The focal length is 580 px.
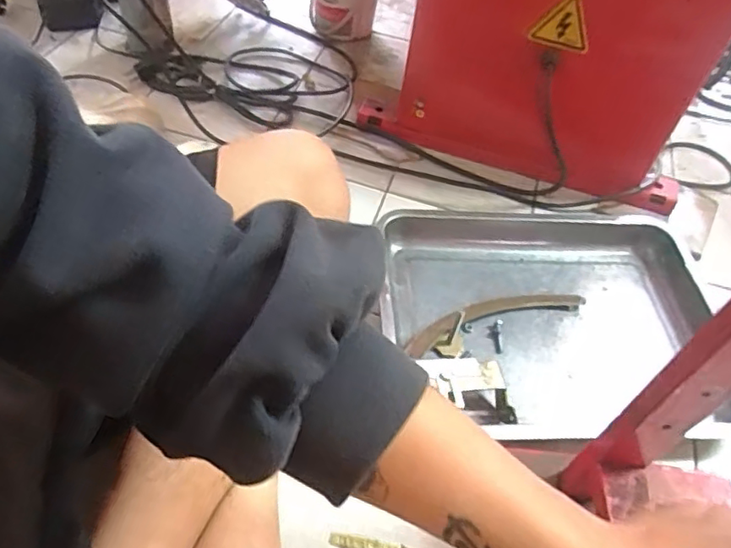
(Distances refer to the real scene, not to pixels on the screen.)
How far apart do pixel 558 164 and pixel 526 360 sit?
32.8 centimetres

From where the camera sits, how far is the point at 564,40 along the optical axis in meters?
0.663

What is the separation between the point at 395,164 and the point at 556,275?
0.271 metres

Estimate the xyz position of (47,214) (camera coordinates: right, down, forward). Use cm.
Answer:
(-11.9, -2.2, 21.2)

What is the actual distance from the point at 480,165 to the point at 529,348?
11.80 inches

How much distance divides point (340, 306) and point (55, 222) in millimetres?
112

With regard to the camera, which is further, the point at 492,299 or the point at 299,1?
the point at 299,1

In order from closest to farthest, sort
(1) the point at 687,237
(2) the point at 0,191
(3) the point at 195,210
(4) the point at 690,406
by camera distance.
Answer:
1. (2) the point at 0,191
2. (3) the point at 195,210
3. (4) the point at 690,406
4. (1) the point at 687,237

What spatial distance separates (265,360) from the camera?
0.720 feet

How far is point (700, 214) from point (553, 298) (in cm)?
26.8

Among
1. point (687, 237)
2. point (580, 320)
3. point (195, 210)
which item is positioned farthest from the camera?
point (687, 237)

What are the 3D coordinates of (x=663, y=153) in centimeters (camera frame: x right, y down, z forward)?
(45.2, -18.5, 87.4)

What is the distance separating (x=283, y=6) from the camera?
0.979 meters

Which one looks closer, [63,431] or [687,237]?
[63,431]

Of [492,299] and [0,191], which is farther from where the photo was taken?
[492,299]

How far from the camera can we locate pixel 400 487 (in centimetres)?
25.2

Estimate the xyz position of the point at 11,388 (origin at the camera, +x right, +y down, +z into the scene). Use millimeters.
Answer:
(-227, 73, 369)

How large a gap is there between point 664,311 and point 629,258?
0.076m

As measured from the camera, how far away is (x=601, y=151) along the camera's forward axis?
0.894 m

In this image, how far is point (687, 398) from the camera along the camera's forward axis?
37.9 cm

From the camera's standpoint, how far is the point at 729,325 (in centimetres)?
32.3

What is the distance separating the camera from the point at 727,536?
0.882ft

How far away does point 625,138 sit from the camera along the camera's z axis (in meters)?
0.902
